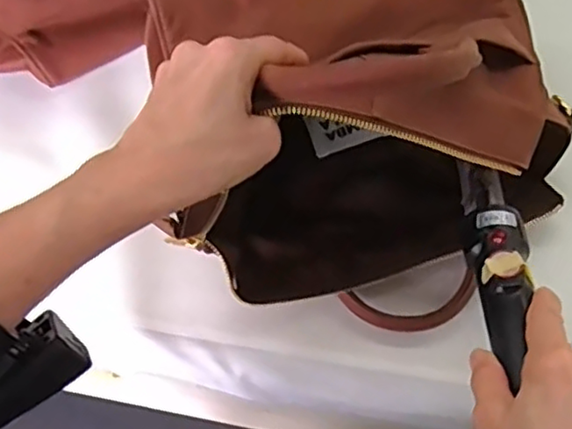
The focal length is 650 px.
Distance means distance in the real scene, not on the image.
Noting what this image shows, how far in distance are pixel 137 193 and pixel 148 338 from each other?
0.651 feet

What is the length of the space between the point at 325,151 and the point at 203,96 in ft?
0.634

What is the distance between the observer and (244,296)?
422 mm

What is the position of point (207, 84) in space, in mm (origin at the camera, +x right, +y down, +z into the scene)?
(-36, -60, 312)

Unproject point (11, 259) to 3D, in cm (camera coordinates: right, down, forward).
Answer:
(-10.8, 1.8, 27.2)

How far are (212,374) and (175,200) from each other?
19.0 centimetres

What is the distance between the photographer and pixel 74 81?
574 millimetres

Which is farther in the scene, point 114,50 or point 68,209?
point 114,50

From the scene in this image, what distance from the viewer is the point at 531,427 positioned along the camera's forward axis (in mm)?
264

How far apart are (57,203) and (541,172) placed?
1.060ft

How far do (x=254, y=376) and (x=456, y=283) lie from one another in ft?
0.497

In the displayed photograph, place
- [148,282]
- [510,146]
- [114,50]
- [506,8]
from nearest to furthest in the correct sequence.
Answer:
[510,146]
[506,8]
[148,282]
[114,50]

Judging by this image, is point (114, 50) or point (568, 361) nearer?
point (568, 361)

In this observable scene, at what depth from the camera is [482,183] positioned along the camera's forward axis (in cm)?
41.0

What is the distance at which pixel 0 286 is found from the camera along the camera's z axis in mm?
267

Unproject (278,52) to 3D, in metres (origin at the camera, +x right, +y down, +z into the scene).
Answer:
(-0.003, -0.085, 0.348)

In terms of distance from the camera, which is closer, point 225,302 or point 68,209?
point 68,209

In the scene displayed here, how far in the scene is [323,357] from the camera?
44.5cm

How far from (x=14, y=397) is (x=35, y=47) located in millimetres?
349

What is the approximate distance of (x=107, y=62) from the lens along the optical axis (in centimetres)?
57.5

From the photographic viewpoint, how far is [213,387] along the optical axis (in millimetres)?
453

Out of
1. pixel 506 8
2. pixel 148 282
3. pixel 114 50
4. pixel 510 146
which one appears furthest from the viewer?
pixel 114 50

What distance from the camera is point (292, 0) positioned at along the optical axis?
0.457m
